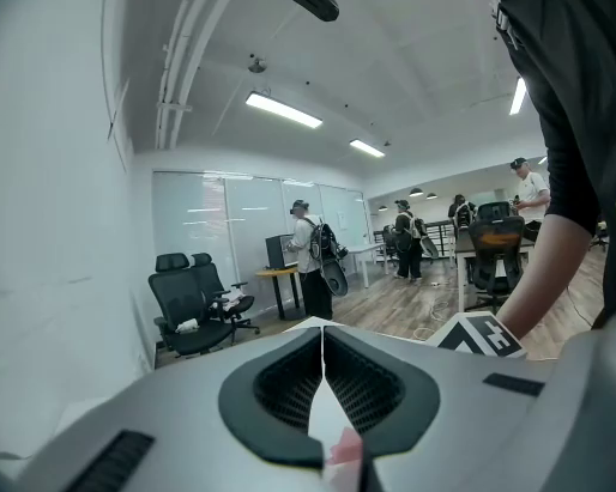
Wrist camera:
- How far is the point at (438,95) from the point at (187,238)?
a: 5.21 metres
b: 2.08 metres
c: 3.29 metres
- a
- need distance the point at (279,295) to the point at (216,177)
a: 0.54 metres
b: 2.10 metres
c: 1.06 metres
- b
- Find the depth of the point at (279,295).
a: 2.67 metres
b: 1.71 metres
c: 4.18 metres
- a
